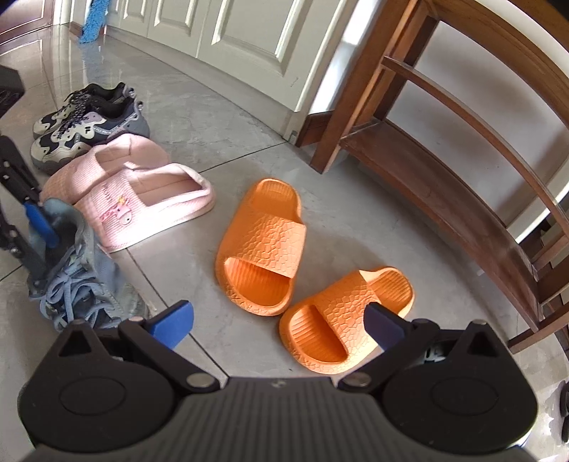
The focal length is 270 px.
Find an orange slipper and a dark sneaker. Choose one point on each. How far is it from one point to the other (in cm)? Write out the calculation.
Orange slipper: pixel (259, 252), depth ~ 31.1 cm
Dark sneaker: pixel (95, 121), depth ~ 32.5 cm
Offset in the image plane ~ 35.0 cm
Depth offset = 32.5 - 31.1 = 1.4 cm
Distance = sqrt(offset in the image plane**2 + depth offset**2) = sqrt(35.0**2 + 1.4**2) = 35.0 cm
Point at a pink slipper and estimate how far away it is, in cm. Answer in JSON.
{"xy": [133, 206], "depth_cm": 29.0}
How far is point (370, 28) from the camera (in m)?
0.398
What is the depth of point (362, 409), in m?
0.043
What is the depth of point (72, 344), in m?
0.060
